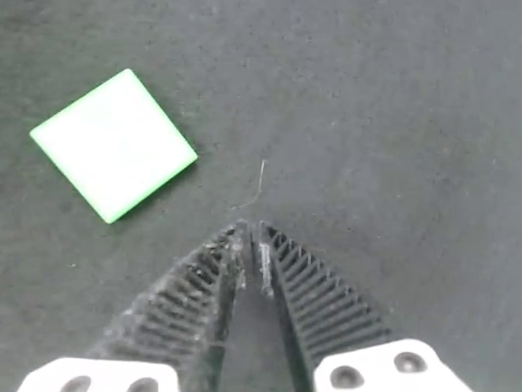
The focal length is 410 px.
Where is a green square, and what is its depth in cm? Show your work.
Location: (114, 144)
Edges: (77, 99), (151, 194)
Span in the image = √((151 - 77)² + (194 - 99)²) = 120 px
Real span ≈ 3.8 cm
Depth = focal length · real span / span in the image = 410 · 3.8 / 120 = 13.0 cm
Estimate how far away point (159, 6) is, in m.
0.145
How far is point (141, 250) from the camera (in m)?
0.145
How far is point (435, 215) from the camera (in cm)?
17.7
